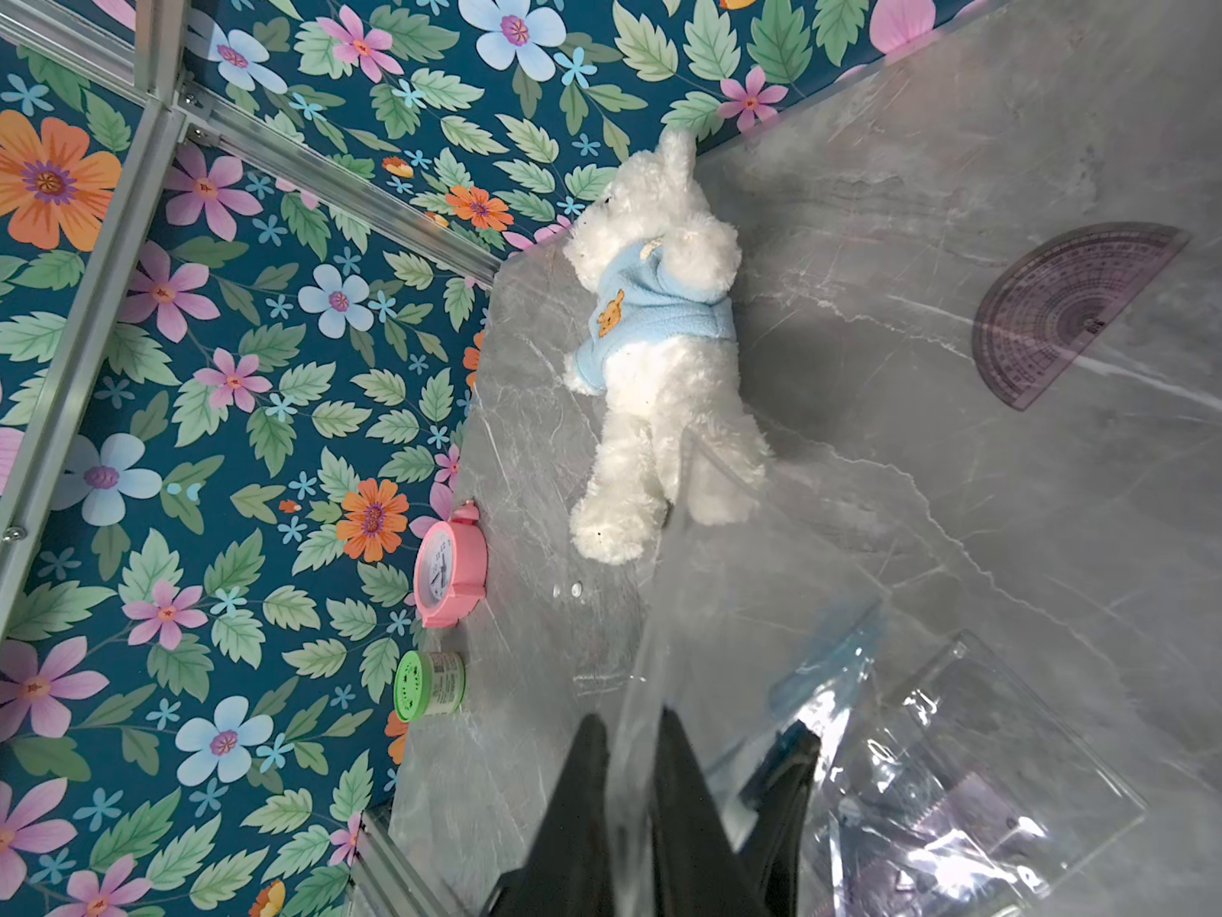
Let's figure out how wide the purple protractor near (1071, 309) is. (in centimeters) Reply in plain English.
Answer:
About 5.5 centimetres.
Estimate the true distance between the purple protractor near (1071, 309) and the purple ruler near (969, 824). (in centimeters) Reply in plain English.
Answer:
Best guess: 24.8 centimetres.
